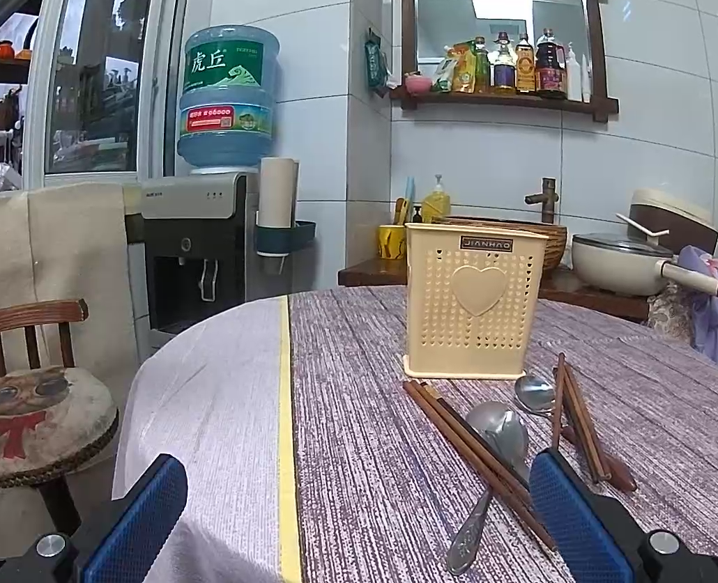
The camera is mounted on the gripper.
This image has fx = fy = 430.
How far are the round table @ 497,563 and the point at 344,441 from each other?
6.1 inches
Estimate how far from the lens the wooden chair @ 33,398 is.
20.8 inches
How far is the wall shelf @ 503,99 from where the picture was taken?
48.1 inches
